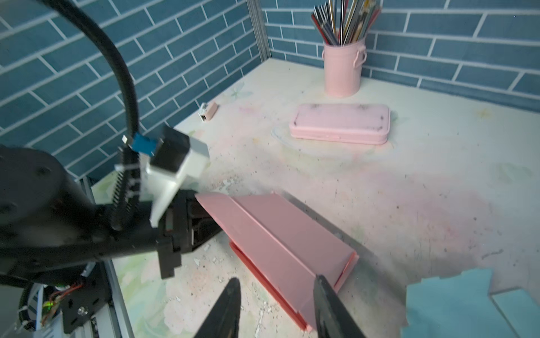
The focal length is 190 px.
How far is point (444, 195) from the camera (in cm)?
30.1
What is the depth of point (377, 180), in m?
0.34
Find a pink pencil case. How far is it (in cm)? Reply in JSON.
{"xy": [353, 123], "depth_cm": 39.2}
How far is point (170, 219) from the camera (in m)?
0.20
